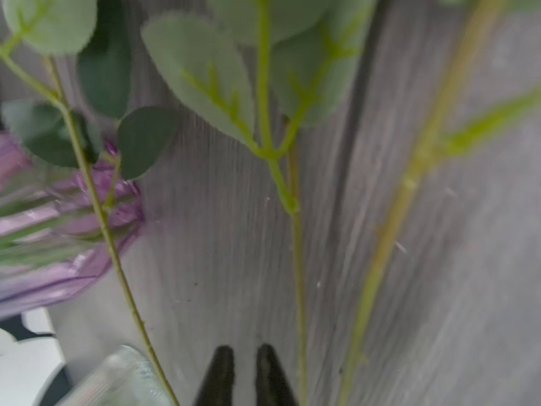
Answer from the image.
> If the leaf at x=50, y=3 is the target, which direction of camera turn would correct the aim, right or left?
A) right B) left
B)
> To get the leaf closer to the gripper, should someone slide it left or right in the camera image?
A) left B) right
B)
